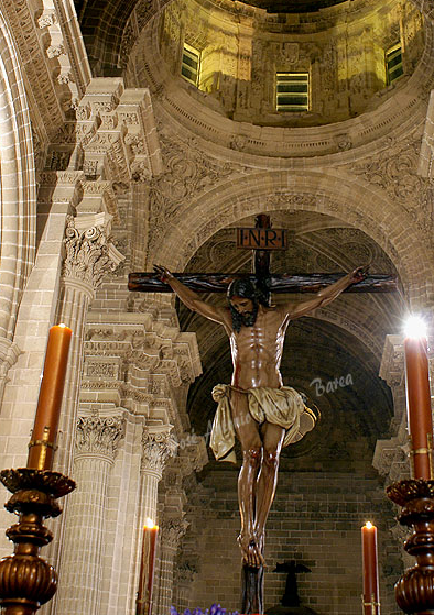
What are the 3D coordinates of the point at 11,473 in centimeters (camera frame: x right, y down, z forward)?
(-87, 70, 336)

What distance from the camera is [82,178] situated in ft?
27.7

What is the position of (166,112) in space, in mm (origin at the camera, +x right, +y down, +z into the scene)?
(-967, -3763, 15172)

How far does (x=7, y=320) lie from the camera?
24.2 ft

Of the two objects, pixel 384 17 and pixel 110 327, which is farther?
pixel 384 17

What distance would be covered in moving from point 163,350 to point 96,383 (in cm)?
148

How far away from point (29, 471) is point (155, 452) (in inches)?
398

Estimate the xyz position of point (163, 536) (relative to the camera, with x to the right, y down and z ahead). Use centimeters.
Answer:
(-112, 480, 1663)

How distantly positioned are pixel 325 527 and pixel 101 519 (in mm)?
12256

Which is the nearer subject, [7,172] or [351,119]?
[7,172]

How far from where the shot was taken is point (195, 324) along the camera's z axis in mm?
20988

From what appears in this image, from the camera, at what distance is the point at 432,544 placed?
3227 millimetres

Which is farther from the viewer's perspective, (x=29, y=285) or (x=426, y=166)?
(x=426, y=166)

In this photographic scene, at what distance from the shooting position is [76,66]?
27.9 ft

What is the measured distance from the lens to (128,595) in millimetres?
11680

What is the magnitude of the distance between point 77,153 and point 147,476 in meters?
6.17

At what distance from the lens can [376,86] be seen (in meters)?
16.5

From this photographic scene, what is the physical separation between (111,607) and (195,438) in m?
7.26

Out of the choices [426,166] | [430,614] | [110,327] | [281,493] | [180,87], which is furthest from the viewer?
[281,493]

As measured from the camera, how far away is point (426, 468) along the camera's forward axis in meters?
3.42

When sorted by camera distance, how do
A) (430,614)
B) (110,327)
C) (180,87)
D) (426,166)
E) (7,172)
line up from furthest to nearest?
1. (180,87)
2. (110,327)
3. (426,166)
4. (7,172)
5. (430,614)

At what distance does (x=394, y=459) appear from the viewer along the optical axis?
677 inches

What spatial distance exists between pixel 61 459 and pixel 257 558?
3.20 metres
